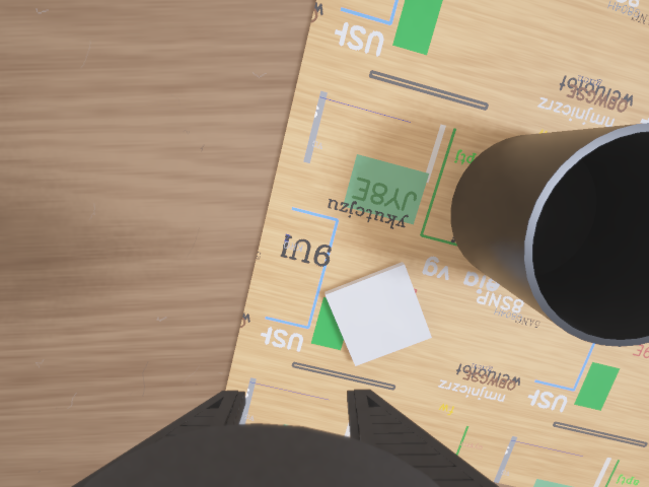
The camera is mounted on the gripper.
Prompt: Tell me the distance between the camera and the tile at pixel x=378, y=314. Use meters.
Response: 0.245 meters

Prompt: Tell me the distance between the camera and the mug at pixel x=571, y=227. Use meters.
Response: 0.237 meters

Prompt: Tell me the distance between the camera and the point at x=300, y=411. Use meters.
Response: 0.265 meters

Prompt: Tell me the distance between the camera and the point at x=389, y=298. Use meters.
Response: 0.243 meters

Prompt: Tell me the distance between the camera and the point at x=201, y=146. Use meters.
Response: 0.230 meters

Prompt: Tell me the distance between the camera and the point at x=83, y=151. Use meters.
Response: 0.229 meters

